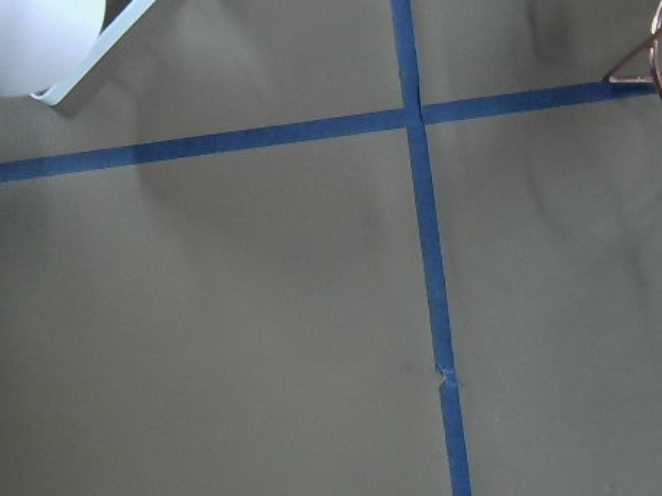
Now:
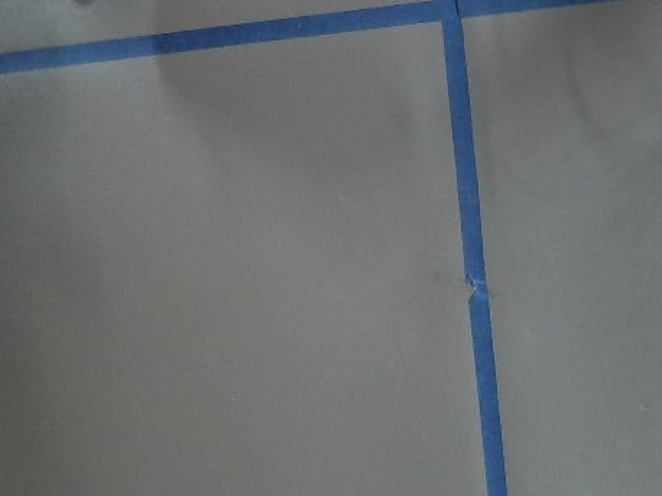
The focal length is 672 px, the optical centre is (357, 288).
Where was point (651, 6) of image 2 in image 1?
[603, 110]
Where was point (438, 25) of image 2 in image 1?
[403, 131]
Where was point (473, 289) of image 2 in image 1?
[443, 379]
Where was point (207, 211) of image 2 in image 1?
[188, 310]
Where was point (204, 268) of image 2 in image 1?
[186, 364]
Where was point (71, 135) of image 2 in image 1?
[57, 240]
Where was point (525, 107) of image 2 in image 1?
[487, 207]
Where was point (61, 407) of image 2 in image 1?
out of view
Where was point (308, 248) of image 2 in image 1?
[285, 342]
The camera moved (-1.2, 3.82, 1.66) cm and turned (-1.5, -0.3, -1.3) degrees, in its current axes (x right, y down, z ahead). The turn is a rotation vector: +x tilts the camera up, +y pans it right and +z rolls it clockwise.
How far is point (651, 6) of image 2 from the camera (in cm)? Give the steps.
Match in image 1: (603, 110)
Lens distortion: small
With the camera's turn undone = (603, 110) rotated by (1.5, 0.3, 1.3) degrees = (613, 96)
Shift in y = 96 − 6 = 90 px
Pixels from centre = 96 − 288 = -192 px
Depth = (focal length × move down − pixels from centre × move ahead) ÷ shift = (672 × 3.82 − (-192) × 1.66) ÷ 90 = (2567.04 − (-318.72)) ÷ 90 = 2885.76 ÷ 90 = 32.1 cm
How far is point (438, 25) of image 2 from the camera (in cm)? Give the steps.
Match in image 1: (403, 131)
Lens distortion: small
With the camera's turn undone = (403, 131) rotated by (1.5, 0.3, 1.3) degrees = (411, 113)
Shift in y = 113 − 25 = 88 px
Pixels from centre = 113 − 288 = -175 px
Depth = (focal length × move down − pixels from centre × move ahead) ÷ shift = (672 × 3.82 − (-175) × 1.66) ÷ 88 = (2567.04 − (-290.5)) ÷ 88 = 2857.54 ÷ 88 = 32.5 cm
